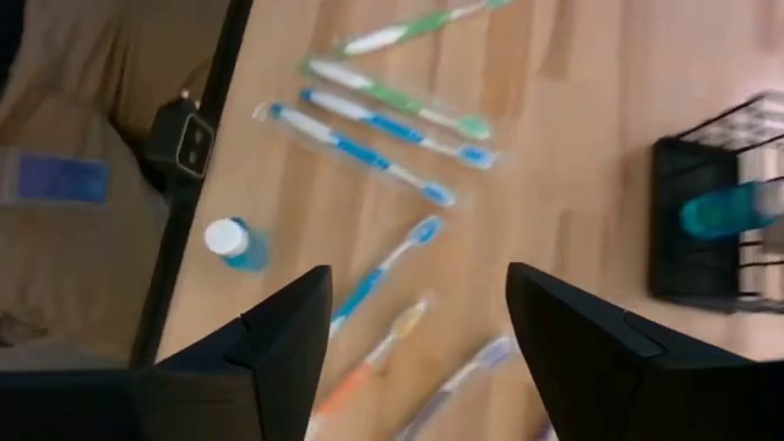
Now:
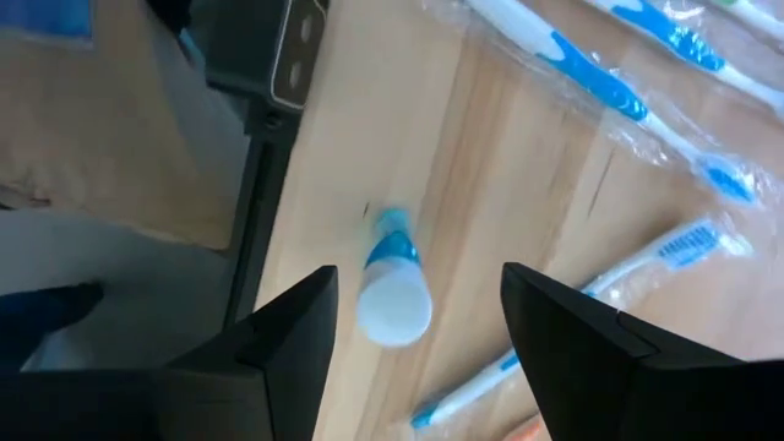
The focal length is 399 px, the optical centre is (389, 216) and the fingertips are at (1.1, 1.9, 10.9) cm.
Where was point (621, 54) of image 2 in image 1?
[372, 139]
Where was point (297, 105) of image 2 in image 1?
[194, 173]
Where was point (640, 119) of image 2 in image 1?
[386, 168]
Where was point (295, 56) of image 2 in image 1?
[192, 148]
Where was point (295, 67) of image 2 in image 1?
[192, 154]
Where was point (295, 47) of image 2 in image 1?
[192, 143]
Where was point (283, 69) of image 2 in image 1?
[184, 152]
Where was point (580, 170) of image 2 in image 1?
[363, 199]
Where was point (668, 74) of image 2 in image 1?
[402, 148]
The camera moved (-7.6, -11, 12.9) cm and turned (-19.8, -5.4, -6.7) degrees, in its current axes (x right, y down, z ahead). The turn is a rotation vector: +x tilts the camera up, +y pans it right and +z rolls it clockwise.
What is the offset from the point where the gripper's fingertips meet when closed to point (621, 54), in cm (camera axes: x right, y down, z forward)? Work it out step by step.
Same point in image 1: (372, 139)
Lens distortion: small
Corrected for the turn = (372, 139) rotated by (19.8, 5.4, 6.7) degrees = (430, -21)
Shift in x = 430 - 621 = -191 px
Pixels from centre = 430 - 389 = 41 px
Depth = (focal length × move right - pixels from centre × move ahead) / shift = (399 × (-7.6) - 41 × 12.9) / (-191) = (-3032.4 - 528.9) / (-191) = -3561.3 / (-191) = 18.6 cm
Right of the camera ≈ 11.0 cm
Down from the camera ≈ -7.7 cm
Offset = (right, down, depth) - fingertips = (11.0, -7.7, 18.6) - (1.1, 1.9, 10.9) = (9.9, -9.6, 7.7) cm
Is that point where the fingertips would close? no
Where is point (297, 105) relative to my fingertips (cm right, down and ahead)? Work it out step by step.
Same point in image 1: (194, 173)
Lens distortion: small
Corrected for the turn = (194, 173) rotated by (19.8, 5.4, 6.7) degrees = (235, 4)
Shift in y = 4 - 105 = -101 px
Pixels from centre = 4 - 216 = -212 px
Depth = (focal length × move down - pixels from centre × move ahead) / shift = (399 × (-11) - (-212) × 12.9) / (-101) = (-4389 - (-2734.8)) / (-101) = -1654.2 / (-101) = 16.4 cm
Right of the camera = (x - centre x) × depth / focal length = (297 - 389) × 16.4 / 399 = -3.8 cm
Down from the camera = (y - centre y) × depth / focal length = (105 - 216) × 16.4 / 399 = -4.6 cm
Offset = (right, down, depth) - fingertips = (-3.8, -4.6, 16.4) - (1.1, 1.9, 10.9) = (-4.9, -6.5, 5.5) cm
Is that point where the fingertips would close? no
